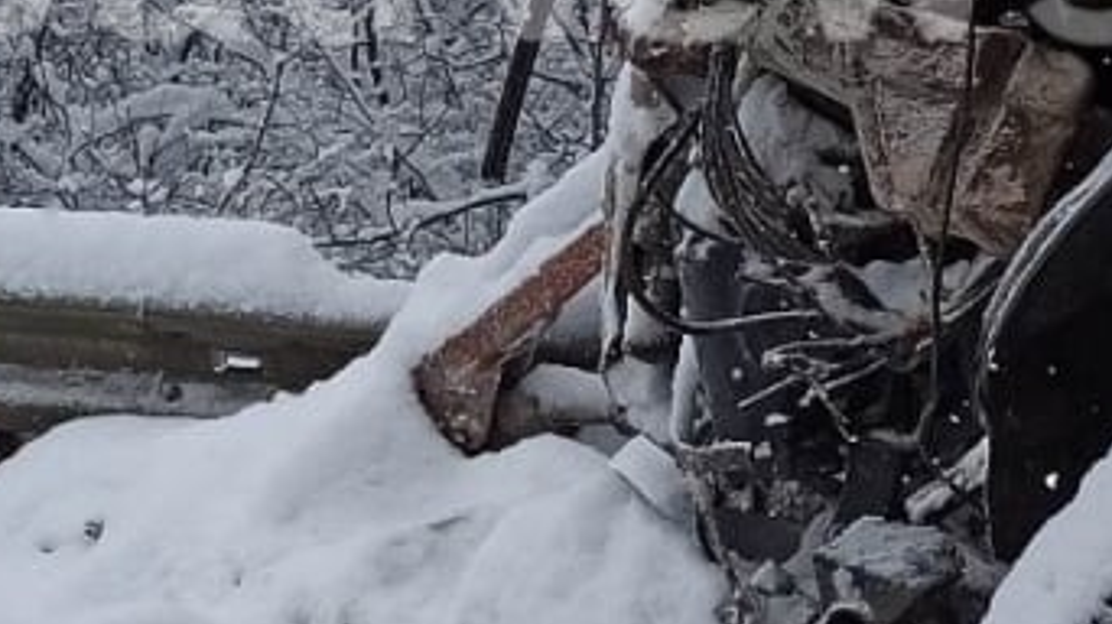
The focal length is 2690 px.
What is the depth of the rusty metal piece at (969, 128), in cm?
327.1
